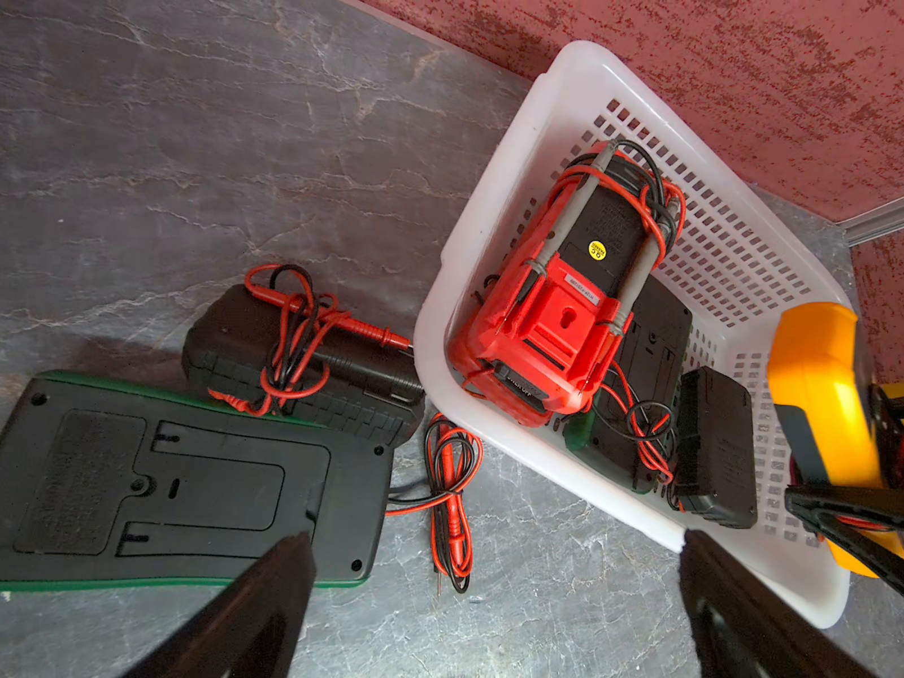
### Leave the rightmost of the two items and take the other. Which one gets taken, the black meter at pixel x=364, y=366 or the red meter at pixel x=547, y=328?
the black meter

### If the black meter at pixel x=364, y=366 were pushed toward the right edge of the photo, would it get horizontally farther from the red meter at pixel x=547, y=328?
no

